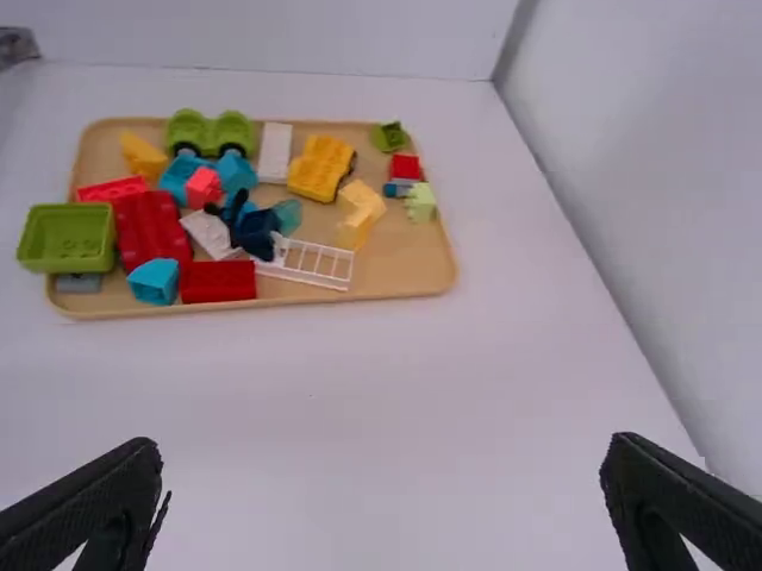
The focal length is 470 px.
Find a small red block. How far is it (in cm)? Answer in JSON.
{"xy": [226, 280], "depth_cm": 41.1}
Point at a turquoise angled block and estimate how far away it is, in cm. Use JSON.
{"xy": [155, 280], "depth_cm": 38.8}
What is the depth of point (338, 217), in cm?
51.0
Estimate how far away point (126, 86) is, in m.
0.581
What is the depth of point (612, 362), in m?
0.469
